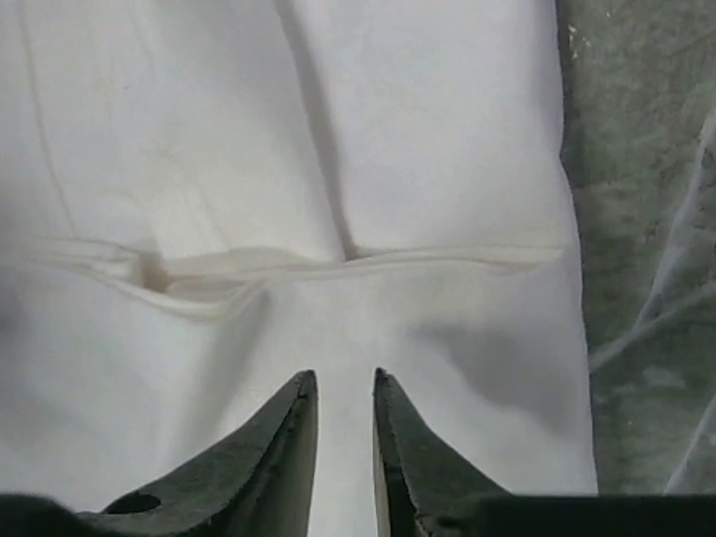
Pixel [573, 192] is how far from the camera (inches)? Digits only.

5.7

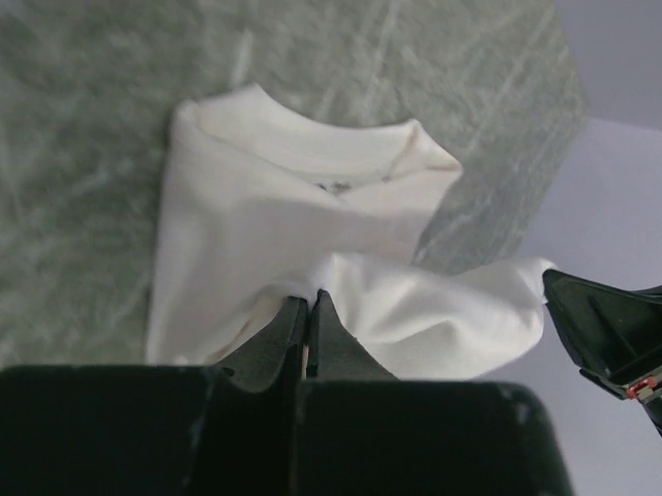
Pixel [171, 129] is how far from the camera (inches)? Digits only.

6.9

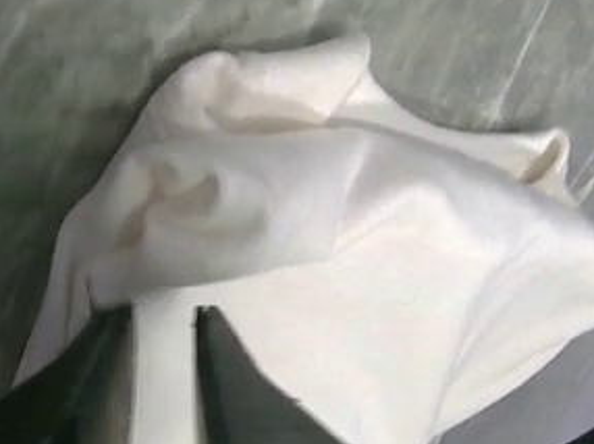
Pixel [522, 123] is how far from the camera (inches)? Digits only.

11.1

